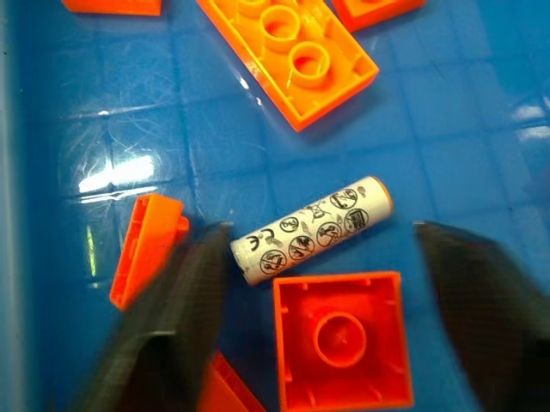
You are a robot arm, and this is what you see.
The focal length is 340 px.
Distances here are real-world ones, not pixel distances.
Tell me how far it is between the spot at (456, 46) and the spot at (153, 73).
4.4 inches.
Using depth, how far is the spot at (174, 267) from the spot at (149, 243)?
0.5 inches.
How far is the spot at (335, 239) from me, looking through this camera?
4.0 inches.
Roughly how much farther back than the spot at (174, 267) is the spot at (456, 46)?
1.9 inches.
